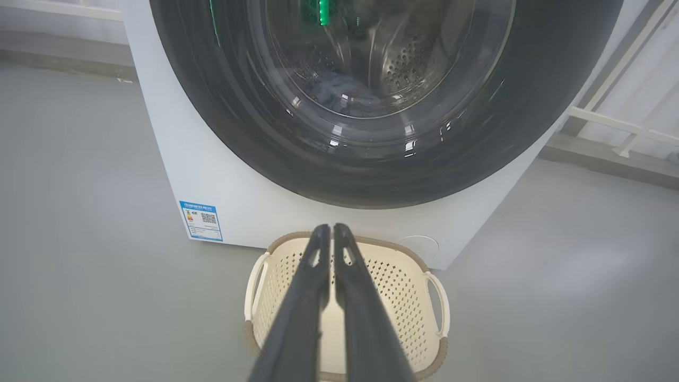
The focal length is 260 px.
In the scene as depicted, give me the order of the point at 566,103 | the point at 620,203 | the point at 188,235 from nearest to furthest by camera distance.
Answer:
the point at 566,103
the point at 188,235
the point at 620,203

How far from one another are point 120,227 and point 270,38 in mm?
532

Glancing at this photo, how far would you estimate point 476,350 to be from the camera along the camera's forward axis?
1.538ft

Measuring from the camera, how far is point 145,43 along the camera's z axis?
0.29m

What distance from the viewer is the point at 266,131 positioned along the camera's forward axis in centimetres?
33.6

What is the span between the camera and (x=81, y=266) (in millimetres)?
465

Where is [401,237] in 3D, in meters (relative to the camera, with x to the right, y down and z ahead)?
(0.118, 0.106, 0.516)

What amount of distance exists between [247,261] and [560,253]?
82.8 centimetres

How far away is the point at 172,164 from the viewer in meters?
0.40

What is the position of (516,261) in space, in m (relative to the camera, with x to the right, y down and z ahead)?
(0.447, 0.198, 0.660)

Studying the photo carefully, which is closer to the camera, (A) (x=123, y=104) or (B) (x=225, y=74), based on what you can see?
(B) (x=225, y=74)

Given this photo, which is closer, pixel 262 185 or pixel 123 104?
pixel 262 185

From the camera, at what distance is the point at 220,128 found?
0.33m

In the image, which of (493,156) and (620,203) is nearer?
(493,156)

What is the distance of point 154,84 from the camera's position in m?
0.32

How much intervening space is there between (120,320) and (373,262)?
44.4cm

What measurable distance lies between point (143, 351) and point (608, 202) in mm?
1488

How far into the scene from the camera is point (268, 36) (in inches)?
11.94

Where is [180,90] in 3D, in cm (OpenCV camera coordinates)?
(-20.7, -12.0, 32.5)

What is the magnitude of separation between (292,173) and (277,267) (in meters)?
0.18

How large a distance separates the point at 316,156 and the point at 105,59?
3.638ft

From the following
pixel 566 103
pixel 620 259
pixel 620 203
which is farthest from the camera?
pixel 620 203

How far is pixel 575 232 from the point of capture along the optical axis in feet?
2.63
